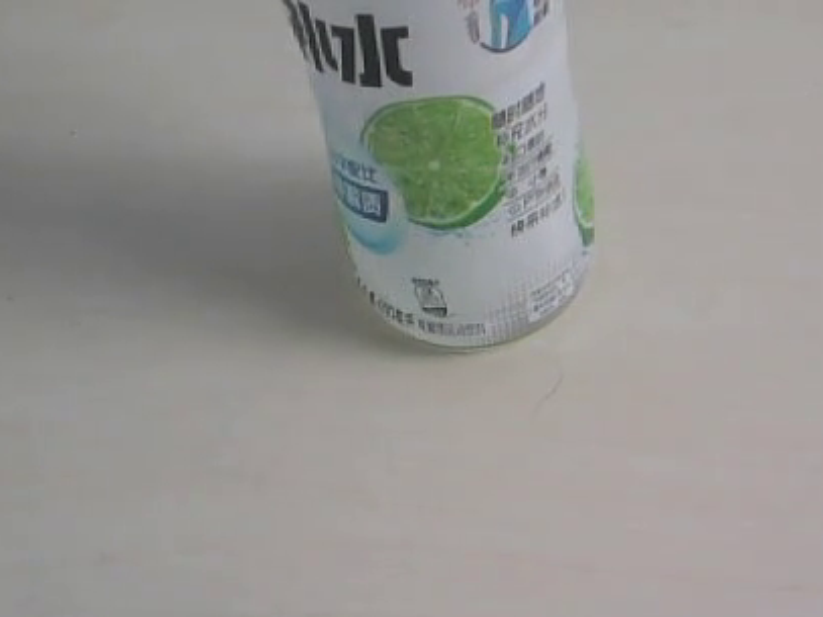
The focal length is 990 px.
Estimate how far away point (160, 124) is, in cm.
34.2
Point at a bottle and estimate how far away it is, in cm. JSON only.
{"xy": [443, 96], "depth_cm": 21.2}
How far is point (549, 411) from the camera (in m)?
0.273
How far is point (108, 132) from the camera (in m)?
0.341
